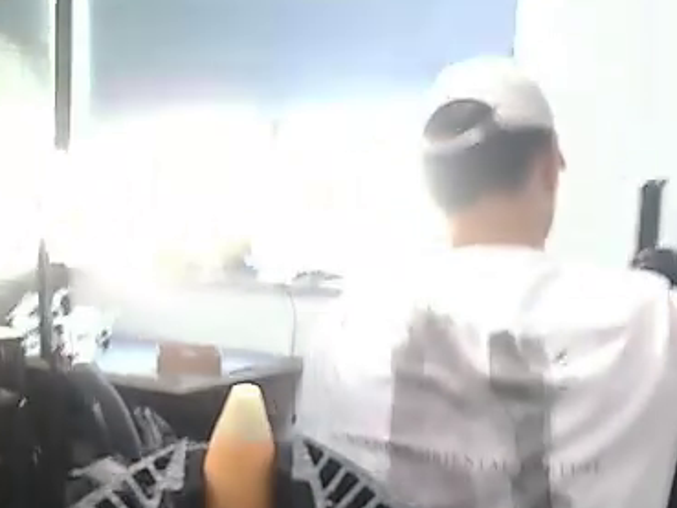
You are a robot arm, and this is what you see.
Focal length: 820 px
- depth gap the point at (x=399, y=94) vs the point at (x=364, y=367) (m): 1.45
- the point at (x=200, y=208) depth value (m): 2.52
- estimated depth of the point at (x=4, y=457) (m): 2.11
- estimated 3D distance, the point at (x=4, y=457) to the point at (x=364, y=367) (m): 1.68
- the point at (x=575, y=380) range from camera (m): 0.67
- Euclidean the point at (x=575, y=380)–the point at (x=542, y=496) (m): 0.10
